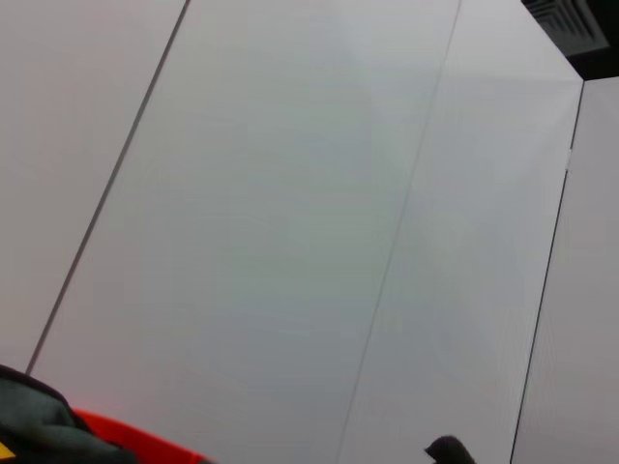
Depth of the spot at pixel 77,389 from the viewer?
The spot at pixel 77,389 lies at roughly 50.1 centimeters from the camera.
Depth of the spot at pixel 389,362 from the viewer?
The spot at pixel 389,362 lies at roughly 77.3 centimeters from the camera.
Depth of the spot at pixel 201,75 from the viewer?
The spot at pixel 201,75 lies at roughly 58.5 centimeters from the camera.
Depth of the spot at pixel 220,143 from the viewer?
The spot at pixel 220,143 lies at roughly 59.9 centimeters from the camera.
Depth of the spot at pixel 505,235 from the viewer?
The spot at pixel 505,235 lies at roughly 96.3 centimeters from the camera.
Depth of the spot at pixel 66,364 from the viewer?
The spot at pixel 66,364 lies at roughly 49.5 centimeters from the camera.
